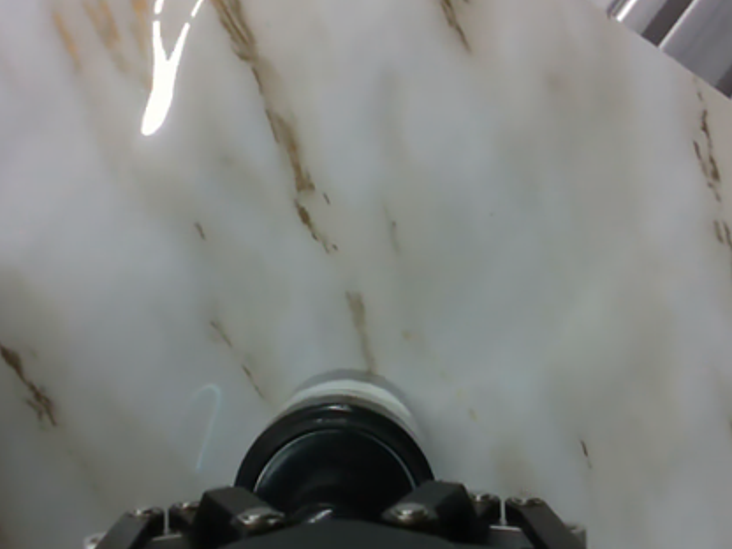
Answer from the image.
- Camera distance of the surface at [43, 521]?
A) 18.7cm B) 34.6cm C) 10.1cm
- B)
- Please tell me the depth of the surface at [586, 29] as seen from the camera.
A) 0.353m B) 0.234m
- A)
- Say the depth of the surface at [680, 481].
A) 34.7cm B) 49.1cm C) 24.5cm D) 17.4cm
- A)
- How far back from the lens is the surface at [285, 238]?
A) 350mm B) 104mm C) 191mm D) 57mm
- A)
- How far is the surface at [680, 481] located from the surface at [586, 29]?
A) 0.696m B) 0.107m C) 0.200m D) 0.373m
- C)
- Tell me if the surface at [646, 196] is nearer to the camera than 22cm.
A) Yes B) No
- B)
